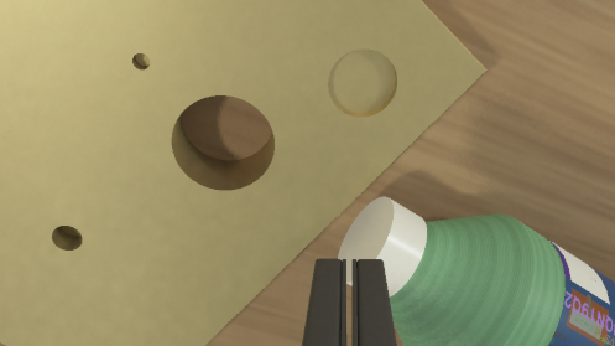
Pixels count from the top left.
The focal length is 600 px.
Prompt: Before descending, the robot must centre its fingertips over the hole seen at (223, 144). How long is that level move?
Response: 2.7 centimeters

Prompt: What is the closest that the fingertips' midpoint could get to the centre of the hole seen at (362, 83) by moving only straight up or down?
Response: 1.9 centimeters

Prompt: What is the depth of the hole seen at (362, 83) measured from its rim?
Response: 0.3 centimeters

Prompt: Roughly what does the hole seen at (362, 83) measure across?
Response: 2.0 centimeters

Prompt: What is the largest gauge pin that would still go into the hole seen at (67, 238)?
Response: 0.9 centimeters

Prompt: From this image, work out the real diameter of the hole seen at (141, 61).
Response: 0.5 centimeters

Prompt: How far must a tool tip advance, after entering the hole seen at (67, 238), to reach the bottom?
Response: 0.9 centimeters

